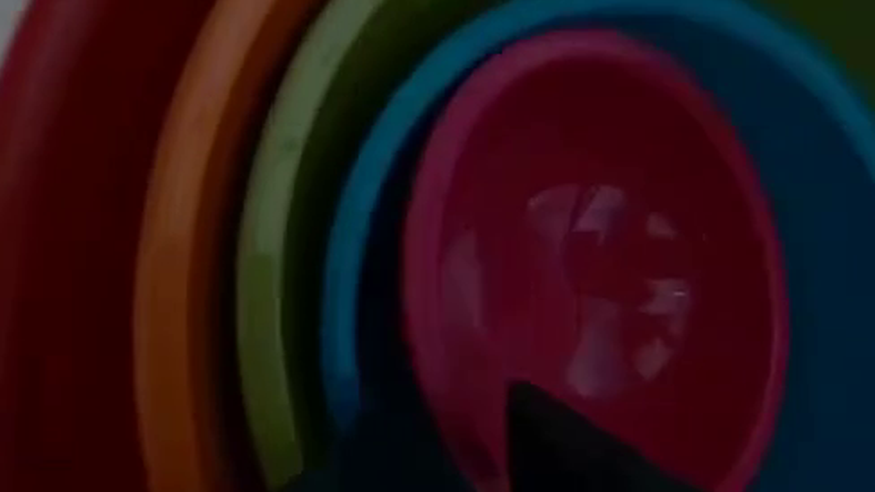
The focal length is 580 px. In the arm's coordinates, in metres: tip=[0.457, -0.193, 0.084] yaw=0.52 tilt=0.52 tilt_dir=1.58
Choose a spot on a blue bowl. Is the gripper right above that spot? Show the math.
Blue bowl: at (832, 482)
Spot straight below the gripper: (472, 412)
Gap right in the image: about 0.106 m
Gap up in the image: about -0.020 m
Image right, in the arm's axes = (cos(yaw), sin(yaw)) = (cos(0.52), sin(0.52)) = (0.868, 0.497)
Image up, in the arm's axes = (-sin(yaw), cos(yaw)) = (-0.497, 0.868)
Move = gap right * image right + gap up * image up = 0.106 * (0.868, 0.497) + (-0.020) * (-0.497, 0.868) = (0.102, 0.035) m
New position = tip + move = (0.457, -0.193) + (0.102, 0.035) = (0.559, -0.158) m
Distance to move = sqrt(0.102^2 + 0.035^2) = 0.108 m
Lined up (within 0.02 m)? 0.108 >= 0.02, so no
